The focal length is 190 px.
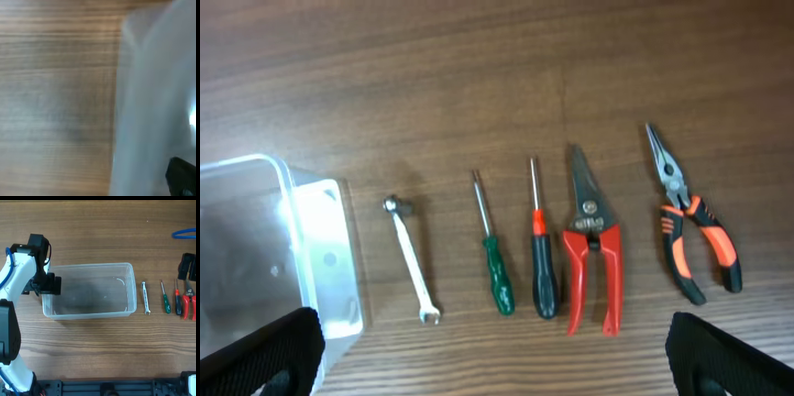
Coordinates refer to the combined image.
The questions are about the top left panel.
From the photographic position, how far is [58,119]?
0.480 ft

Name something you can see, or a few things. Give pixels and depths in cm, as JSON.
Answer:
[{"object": "blurred container wall", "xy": [166, 111], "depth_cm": 14.4}]

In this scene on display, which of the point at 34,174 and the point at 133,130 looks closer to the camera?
the point at 133,130

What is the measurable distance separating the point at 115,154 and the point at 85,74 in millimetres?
77

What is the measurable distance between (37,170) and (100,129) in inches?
3.01

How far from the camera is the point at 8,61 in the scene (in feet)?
0.407

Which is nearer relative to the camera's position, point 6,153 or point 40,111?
point 40,111

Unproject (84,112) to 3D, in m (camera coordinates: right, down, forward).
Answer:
(-0.011, 0.011, 0.143)

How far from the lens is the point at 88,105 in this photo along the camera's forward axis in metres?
0.141

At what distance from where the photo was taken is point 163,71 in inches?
5.11

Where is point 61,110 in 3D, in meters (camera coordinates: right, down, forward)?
(-0.028, 0.010, 0.142)

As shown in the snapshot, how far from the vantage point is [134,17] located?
0.114 m

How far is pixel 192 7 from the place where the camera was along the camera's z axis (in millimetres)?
112

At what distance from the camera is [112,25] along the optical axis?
11.5 centimetres

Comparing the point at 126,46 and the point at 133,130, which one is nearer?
the point at 126,46

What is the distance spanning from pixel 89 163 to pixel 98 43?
0.347 feet

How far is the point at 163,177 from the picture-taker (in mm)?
177

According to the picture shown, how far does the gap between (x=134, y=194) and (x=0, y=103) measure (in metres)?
0.152
